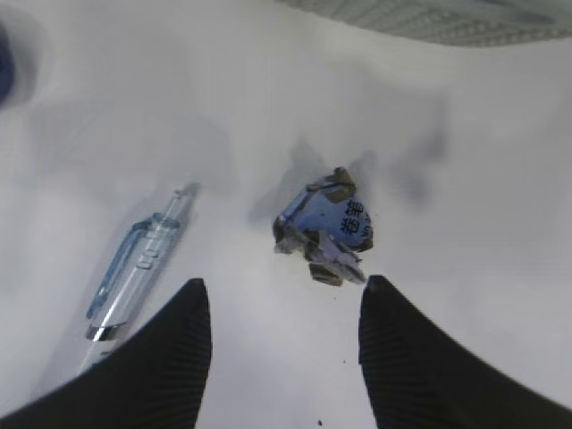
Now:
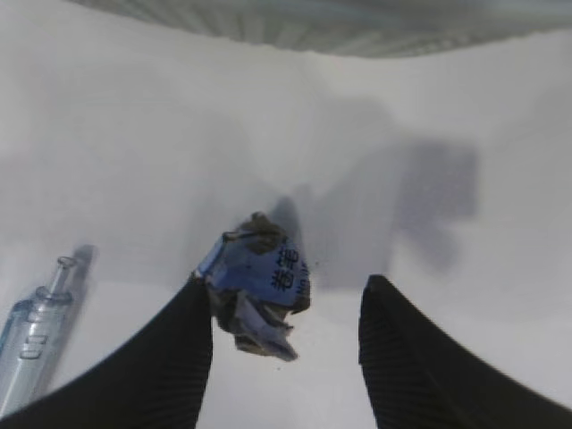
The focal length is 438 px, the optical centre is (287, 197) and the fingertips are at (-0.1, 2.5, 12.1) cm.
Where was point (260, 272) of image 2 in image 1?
[332, 219]
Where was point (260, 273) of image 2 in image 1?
[332, 220]
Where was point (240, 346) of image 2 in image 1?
[315, 276]
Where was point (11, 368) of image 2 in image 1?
[127, 274]
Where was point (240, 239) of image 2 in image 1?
[322, 190]
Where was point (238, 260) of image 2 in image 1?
[316, 208]
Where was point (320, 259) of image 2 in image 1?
[379, 212]
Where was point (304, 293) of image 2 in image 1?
[368, 236]
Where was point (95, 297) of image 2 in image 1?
[195, 226]
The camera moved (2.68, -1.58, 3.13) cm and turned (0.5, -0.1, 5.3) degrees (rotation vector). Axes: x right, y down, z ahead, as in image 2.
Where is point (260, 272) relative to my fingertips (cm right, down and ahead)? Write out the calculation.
Match in image 1: (332, 219)
Lens distortion: small
Corrected for the turn = (332, 219) rotated by (-0.5, 0.1, -5.3) degrees = (335, 219)
Parallax in x = 335 - 260 = 75 px
Pixels from centre = 335 - 287 = 48 px
Depth = (focal length · move right - pixels from centre · move ahead) / parallax = (438 · 2.68 - 48 · 3.13) / 75 = (1173.84 - 150.24) / 75 = 1023.6 / 75 = 13.6 cm
Right of the camera = (x - centre x) · depth / focal length = (260 - 287) · 13.6 / 438 = -0.8 cm
Down from the camera = (y - centre y) · depth / focal length = (272 - 197) · 13.6 / 438 = 2.3 cm
From the fingertips = (right, down, depth) - fingertips = (-0.8, 2.3, 13.6) - (-0.1, 2.5, 12.1) = (-0.7, -0.2, 1.5) cm
Would closing now pinch that exact spot? maybe
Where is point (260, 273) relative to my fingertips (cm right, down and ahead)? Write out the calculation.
Match in image 1: (332, 220)
Lens distortion: small
Corrected for the turn = (332, 220) rotated by (-0.5, 0.1, -5.3) degrees = (335, 220)
Parallax in x = 335 - 260 = 75 px
Pixels from centre = 335 - 287 = 48 px
Depth = (focal length · move right - pixels from centre · move ahead) / parallax = (438 · 2.68 - 48 · 3.13) / 75 = (1173.84 - 150.24) / 75 = 1023.6 / 75 = 13.6 cm
Right of the camera = (x - centre x) · depth / focal length = (260 - 287) · 13.6 / 438 = -0.8 cm
Down from the camera = (y - centre y) · depth / focal length = (273 - 197) · 13.6 / 438 = 2.4 cm
From the fingertips = (right, down, depth) - fingertips = (-0.8, 2.4, 13.6) - (-0.1, 2.5, 12.1) = (-0.7, -0.1, 1.5) cm
Would closing now pinch that exact spot? maybe
